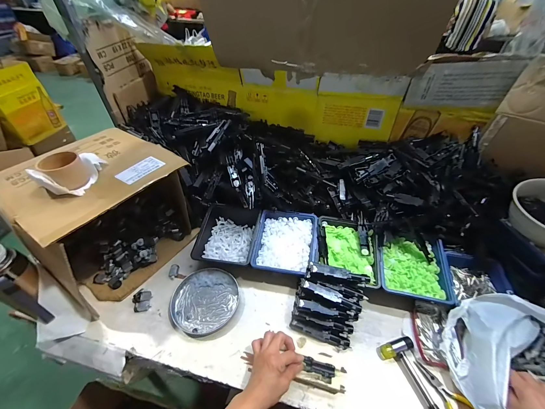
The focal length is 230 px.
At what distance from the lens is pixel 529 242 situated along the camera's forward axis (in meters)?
0.476

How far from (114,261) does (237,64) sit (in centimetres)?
59.5

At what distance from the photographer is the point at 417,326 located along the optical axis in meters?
0.493

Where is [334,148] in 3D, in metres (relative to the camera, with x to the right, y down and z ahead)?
(0.193, -0.173, 0.722)

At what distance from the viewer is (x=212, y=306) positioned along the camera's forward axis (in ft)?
1.720

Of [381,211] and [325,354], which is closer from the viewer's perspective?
[325,354]

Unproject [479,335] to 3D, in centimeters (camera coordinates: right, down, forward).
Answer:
(37.7, 23.9, 42.5)

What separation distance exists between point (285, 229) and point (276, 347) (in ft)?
0.899

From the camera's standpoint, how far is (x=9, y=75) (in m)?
1.406

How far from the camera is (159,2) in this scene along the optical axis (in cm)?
62.7

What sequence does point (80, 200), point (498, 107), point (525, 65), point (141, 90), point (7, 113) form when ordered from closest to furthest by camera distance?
point (80, 200)
point (525, 65)
point (498, 107)
point (141, 90)
point (7, 113)

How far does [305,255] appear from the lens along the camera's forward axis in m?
0.561

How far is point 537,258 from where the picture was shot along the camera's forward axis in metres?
0.474

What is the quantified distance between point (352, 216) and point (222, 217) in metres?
0.353

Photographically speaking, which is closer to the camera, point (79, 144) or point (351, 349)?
point (351, 349)

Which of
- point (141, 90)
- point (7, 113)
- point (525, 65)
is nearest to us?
point (525, 65)

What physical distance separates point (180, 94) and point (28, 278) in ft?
1.973

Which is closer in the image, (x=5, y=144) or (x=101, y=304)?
(x=101, y=304)

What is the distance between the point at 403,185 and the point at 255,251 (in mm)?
408

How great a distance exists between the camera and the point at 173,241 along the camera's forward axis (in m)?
0.648

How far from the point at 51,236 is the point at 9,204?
14.5 cm

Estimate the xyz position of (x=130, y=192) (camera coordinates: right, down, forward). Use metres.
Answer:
(-0.274, -0.022, 0.451)
